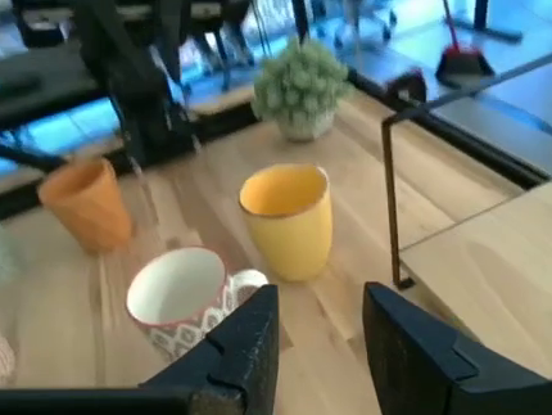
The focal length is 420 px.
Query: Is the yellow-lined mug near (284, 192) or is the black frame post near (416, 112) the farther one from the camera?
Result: The yellow-lined mug
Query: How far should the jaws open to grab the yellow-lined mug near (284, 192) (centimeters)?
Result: 8.1 cm
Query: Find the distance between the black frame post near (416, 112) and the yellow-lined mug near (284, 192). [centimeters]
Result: 16.9 cm
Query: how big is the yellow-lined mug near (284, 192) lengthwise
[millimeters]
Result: 121 mm
